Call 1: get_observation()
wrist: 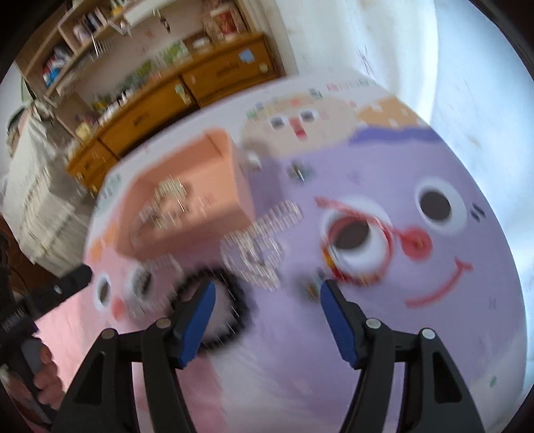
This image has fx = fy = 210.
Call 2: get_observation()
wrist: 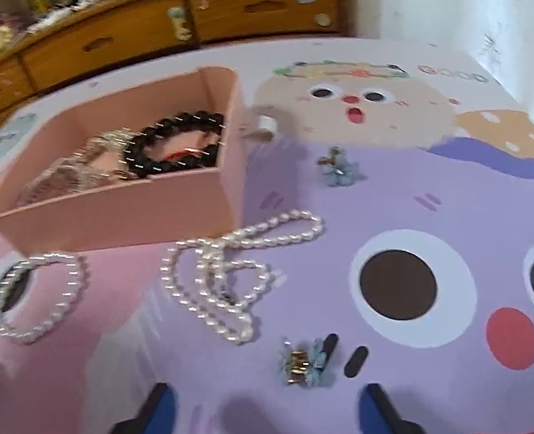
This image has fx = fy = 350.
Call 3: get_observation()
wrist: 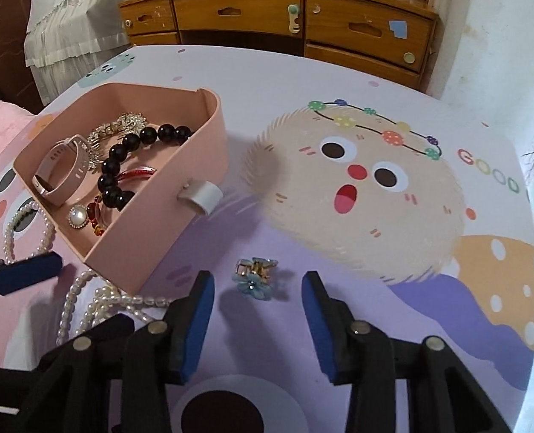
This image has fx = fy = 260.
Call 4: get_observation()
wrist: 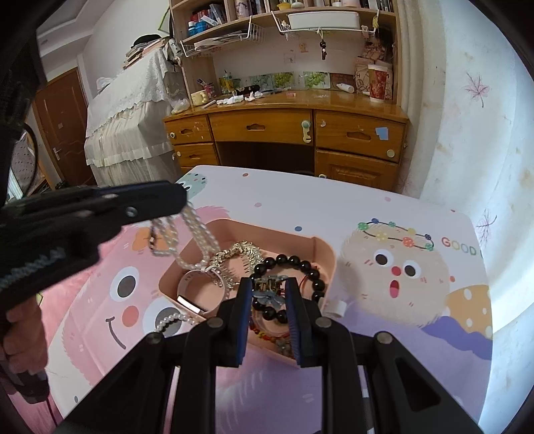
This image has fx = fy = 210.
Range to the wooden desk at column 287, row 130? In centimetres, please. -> About 73.3 cm.
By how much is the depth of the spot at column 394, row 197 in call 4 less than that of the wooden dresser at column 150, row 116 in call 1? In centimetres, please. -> 33.5 cm.
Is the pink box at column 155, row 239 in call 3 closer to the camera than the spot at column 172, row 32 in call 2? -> Yes.
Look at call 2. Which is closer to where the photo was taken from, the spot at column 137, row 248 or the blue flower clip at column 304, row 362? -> The blue flower clip at column 304, row 362.
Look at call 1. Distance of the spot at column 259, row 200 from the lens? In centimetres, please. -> About 21.7 cm.
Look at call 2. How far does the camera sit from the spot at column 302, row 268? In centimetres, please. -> About 17.2 cm.
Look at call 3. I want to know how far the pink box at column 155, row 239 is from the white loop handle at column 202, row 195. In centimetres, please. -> About 3.6 cm.
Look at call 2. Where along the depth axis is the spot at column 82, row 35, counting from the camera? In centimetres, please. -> About 71.5 cm.
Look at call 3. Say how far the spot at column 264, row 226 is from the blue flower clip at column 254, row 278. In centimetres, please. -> About 3.8 cm.
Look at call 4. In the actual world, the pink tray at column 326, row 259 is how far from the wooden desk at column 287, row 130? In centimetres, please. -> About 66.2 cm.
